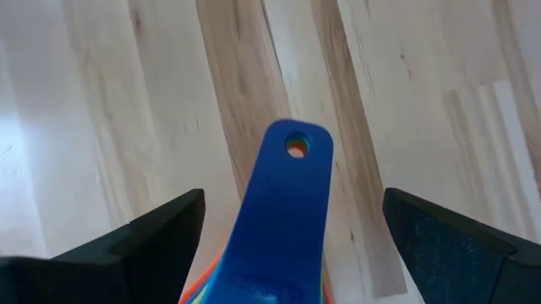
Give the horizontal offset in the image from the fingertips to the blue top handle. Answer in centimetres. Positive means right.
-0.2

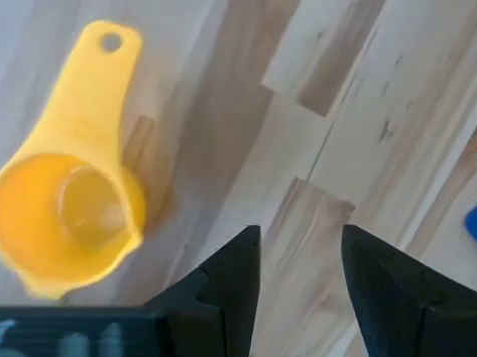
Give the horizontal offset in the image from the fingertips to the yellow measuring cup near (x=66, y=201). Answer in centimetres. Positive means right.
-13.7

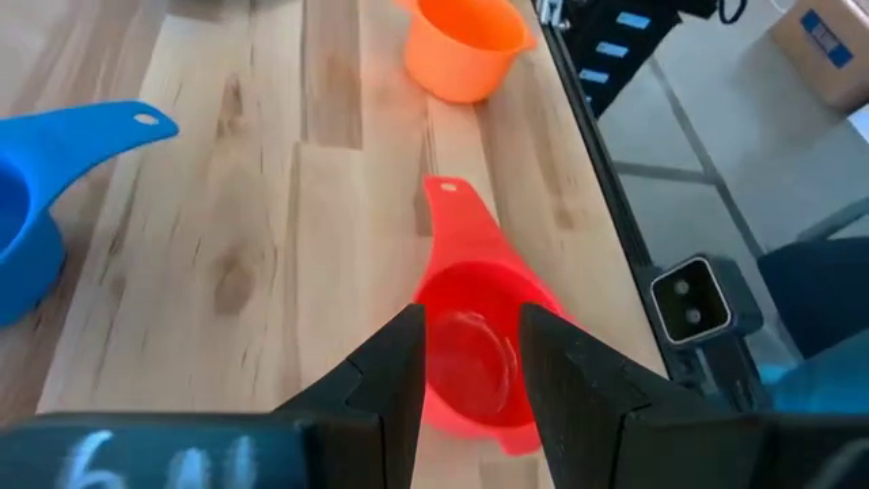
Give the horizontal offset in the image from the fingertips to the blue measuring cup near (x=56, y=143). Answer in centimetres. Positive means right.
-16.9

